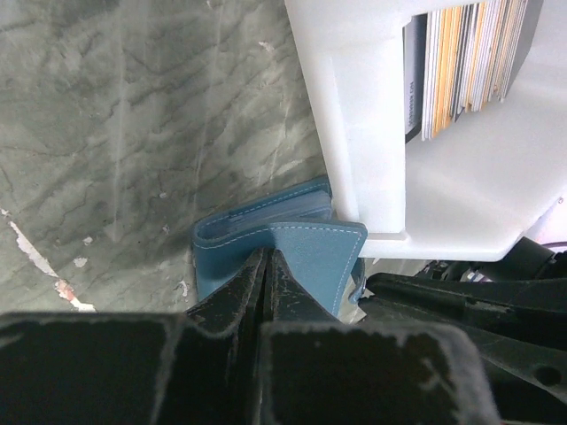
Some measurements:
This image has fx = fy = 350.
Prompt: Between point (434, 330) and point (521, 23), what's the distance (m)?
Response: 0.199 m

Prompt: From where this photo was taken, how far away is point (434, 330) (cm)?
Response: 3.4 cm

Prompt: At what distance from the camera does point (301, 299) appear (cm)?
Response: 9.0 cm

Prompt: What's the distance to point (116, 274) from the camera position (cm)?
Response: 13.0 cm

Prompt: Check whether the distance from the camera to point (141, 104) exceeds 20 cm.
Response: nope

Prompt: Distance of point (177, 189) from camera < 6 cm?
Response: nope

